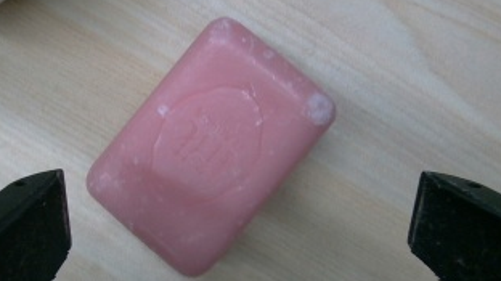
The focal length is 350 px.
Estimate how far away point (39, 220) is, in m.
0.076
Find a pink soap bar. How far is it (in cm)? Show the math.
Position in the image: (211, 142)
Edges: (136, 235), (284, 57)
Size in pixels = √((284 − 136)² + (235 − 57)²) = 231 px
Physical size ≈ 7.4 cm
Distance from the camera = focal length × physical size / size in pixels = 350 × 7.4 / 231 = 11.2 cm
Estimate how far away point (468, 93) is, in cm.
13.2
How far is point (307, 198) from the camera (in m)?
0.136
